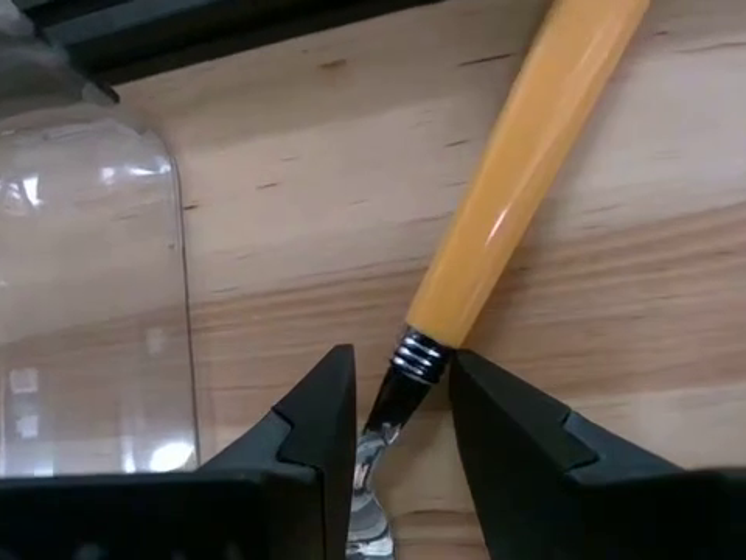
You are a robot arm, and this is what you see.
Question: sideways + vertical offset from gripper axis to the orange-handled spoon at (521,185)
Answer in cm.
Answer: Right by 2.1 centimeters and up by 3.7 centimeters.

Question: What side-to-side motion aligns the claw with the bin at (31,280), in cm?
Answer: Left by 10.6 centimeters.

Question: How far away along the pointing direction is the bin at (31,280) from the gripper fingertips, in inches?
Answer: 1.4 inches.

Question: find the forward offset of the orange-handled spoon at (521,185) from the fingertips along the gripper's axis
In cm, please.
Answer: 0.7 centimeters.

